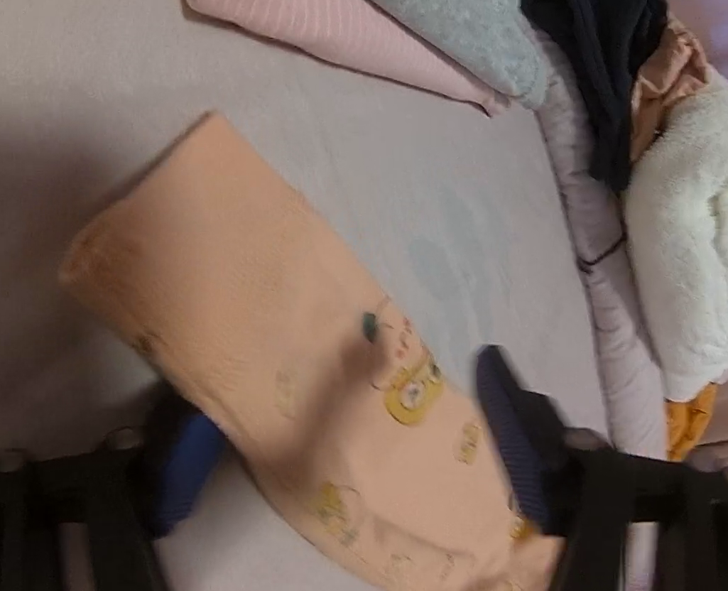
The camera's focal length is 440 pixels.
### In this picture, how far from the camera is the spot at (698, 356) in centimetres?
about 38 centimetres

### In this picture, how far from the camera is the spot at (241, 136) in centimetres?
about 13 centimetres

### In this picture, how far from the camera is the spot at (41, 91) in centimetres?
about 9 centimetres

